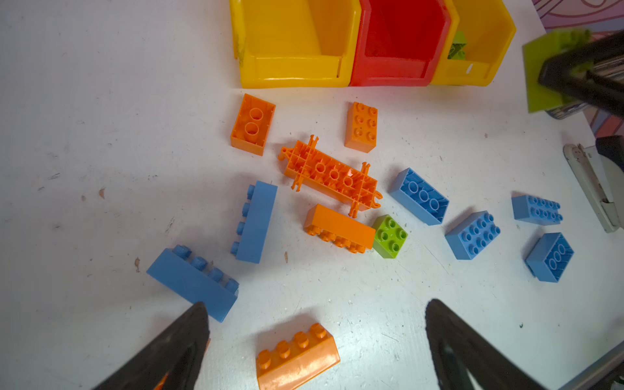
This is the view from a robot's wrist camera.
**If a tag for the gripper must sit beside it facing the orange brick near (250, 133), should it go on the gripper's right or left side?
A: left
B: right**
A

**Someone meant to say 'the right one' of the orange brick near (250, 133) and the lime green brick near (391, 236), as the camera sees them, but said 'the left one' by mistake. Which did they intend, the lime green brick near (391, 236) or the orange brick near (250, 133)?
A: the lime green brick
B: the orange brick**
A

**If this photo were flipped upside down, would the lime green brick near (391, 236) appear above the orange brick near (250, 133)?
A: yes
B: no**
A

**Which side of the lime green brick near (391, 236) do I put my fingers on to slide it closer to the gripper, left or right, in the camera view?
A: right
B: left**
A

